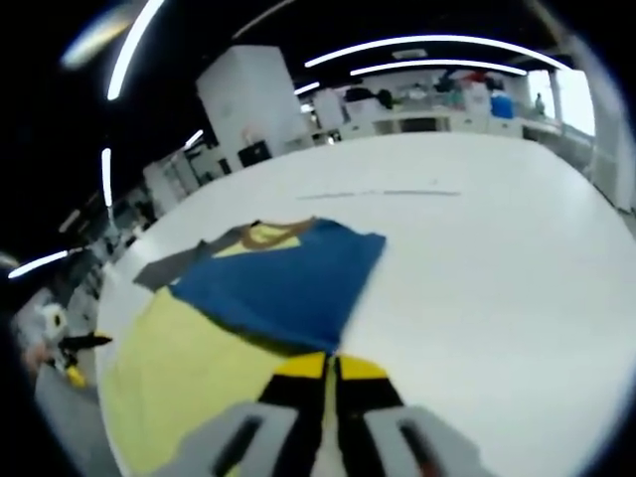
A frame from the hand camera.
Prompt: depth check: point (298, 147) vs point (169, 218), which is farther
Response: point (298, 147)

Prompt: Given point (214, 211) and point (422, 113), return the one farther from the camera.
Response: point (422, 113)

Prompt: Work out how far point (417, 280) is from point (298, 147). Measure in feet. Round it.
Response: ~10 ft

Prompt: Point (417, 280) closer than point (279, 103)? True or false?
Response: true

